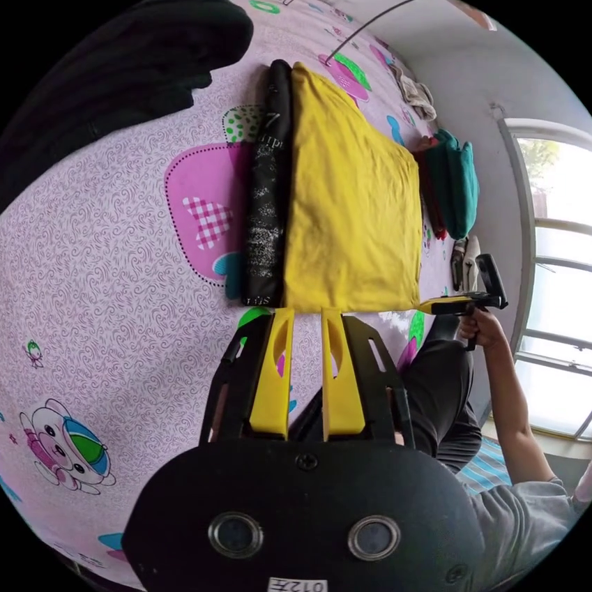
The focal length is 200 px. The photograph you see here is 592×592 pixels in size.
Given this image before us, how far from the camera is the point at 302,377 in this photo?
26.6cm

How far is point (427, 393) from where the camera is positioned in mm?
369

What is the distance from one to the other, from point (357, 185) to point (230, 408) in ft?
0.978

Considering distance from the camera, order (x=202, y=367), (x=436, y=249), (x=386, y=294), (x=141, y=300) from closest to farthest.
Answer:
(x=141, y=300) < (x=202, y=367) < (x=386, y=294) < (x=436, y=249)

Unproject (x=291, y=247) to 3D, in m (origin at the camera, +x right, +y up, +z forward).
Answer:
(-0.005, 0.053, 0.211)

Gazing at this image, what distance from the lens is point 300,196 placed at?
0.659ft

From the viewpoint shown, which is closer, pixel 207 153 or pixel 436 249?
pixel 207 153

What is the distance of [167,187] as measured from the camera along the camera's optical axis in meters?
0.149

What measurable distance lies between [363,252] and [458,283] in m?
1.070

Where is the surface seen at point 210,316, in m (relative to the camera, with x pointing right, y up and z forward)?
(-0.087, -0.019, 0.188)

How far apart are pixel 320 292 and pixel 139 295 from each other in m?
0.195

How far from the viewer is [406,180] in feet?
1.203

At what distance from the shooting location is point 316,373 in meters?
0.283

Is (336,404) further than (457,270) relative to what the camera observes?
No

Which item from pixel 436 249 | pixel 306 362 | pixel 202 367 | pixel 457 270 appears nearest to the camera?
pixel 202 367

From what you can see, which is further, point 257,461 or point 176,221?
point 176,221

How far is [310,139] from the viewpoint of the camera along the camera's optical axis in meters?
0.192

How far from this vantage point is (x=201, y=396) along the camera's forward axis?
18.3 cm

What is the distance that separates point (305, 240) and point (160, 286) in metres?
0.157

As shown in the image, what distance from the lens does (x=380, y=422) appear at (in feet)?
0.185

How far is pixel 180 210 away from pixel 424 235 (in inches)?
25.84

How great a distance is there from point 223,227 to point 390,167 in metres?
0.352

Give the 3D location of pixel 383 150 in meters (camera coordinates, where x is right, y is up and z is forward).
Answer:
(0.184, 0.317, 0.332)
